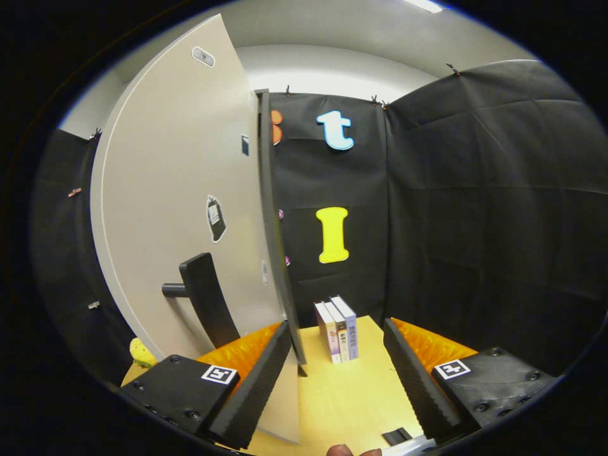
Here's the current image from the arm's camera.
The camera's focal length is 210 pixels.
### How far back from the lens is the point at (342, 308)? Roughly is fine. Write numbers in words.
fifty-nine centimetres

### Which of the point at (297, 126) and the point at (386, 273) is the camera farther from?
the point at (386, 273)

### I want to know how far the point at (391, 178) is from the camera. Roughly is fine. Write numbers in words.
one hundred one centimetres

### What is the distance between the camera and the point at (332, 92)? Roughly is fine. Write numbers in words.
ninety-four centimetres

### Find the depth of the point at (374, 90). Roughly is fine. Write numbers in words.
ninety-eight centimetres

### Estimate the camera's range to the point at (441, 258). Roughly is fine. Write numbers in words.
seventy-six centimetres

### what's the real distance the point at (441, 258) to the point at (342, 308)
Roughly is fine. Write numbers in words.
fifty-three centimetres

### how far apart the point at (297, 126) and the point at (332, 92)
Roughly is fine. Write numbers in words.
thirty-eight centimetres

